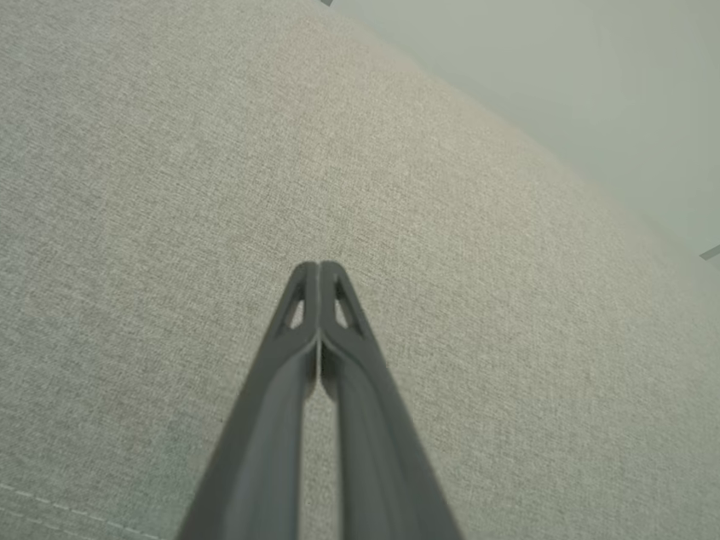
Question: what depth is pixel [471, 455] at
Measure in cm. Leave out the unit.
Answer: 20.5

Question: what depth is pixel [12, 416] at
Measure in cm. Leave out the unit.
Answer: 12.1

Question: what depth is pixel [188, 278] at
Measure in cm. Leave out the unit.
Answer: 16.8

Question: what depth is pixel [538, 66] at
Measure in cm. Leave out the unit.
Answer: 68.8

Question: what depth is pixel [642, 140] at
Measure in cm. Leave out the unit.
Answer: 76.0

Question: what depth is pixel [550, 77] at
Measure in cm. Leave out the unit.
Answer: 70.0

